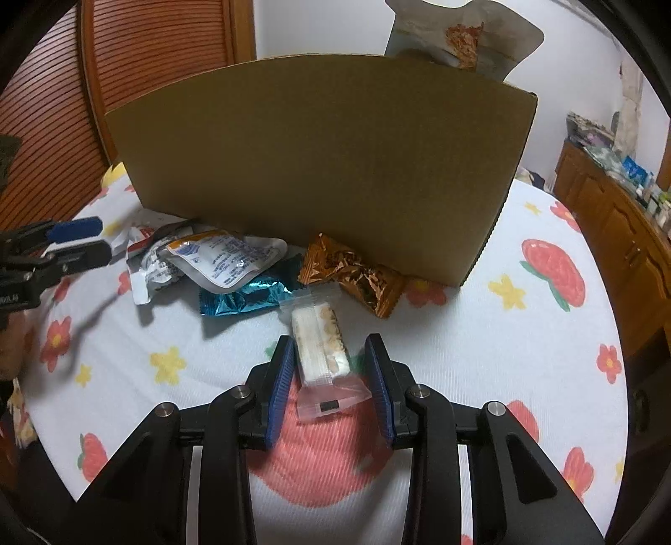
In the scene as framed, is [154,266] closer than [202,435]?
No

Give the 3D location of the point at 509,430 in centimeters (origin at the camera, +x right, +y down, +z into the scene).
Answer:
(5.1, 4.3, 4.9)

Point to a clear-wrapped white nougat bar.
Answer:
[321,348]

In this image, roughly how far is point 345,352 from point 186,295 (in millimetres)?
110

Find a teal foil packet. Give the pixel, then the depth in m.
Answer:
(248,300), 0.136 m

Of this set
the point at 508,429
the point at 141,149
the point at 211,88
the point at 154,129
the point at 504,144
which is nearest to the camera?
the point at 508,429

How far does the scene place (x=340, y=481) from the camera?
0.09 m

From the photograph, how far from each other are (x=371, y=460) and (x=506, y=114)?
15.0 cm

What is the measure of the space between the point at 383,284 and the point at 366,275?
0.01m

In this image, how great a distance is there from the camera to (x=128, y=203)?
24.1 cm

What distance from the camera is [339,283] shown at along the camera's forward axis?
0.462ft

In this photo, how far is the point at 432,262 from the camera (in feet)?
0.46

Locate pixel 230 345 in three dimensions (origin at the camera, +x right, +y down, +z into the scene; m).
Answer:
(-0.053, 0.037, 0.129)

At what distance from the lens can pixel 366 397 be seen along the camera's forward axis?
0.351 ft

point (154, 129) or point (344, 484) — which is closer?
point (344, 484)

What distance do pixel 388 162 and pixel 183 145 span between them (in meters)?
0.13

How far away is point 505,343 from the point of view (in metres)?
0.12

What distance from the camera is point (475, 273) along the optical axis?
15.6 cm

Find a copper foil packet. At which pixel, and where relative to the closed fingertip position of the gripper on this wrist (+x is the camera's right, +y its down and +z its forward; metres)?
(352, 273), offset (0.012, -0.039, 0.010)

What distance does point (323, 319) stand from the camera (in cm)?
12.3

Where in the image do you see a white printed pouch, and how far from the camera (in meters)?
(231, 260), 0.143 meters

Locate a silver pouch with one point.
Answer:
(466,42)
